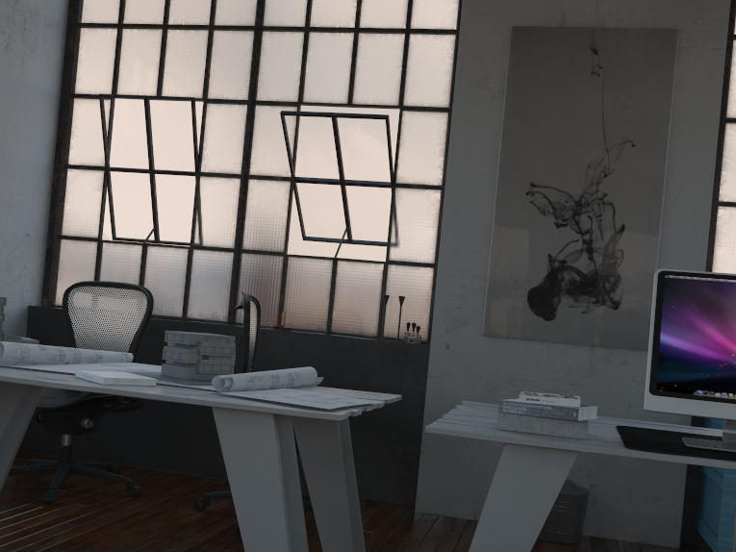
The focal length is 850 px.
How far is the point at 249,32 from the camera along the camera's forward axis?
5.27 m

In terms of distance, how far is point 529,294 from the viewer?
4.46 m

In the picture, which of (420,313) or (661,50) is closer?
(661,50)

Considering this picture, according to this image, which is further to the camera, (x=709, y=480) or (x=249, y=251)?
(x=249, y=251)

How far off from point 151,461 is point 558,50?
10.7ft

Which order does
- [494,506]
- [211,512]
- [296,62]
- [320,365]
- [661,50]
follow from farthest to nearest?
1. [296,62]
2. [320,365]
3. [661,50]
4. [211,512]
5. [494,506]

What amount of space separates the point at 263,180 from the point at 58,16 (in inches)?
65.9

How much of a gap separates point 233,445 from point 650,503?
2518mm

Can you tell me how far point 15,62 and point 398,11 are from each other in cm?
224

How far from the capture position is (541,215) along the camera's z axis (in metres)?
4.48

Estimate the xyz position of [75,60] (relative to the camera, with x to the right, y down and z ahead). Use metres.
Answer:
(-1.85, -1.37, 5.50)

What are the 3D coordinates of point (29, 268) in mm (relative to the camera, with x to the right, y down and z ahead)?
(-2086, -42, 5270)

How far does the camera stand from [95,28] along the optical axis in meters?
5.50

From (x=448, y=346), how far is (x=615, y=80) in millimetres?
1621

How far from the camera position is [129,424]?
16.7 feet

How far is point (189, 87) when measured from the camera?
17.5 ft

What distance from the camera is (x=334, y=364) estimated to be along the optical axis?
4841 millimetres

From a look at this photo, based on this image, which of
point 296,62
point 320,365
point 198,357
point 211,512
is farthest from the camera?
point 296,62

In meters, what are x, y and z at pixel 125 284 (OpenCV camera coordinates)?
(-1.30, 0.05, 4.58)

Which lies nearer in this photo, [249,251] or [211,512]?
[211,512]

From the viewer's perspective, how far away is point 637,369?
4.33 metres

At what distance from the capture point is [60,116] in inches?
215

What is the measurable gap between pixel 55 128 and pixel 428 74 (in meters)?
2.38
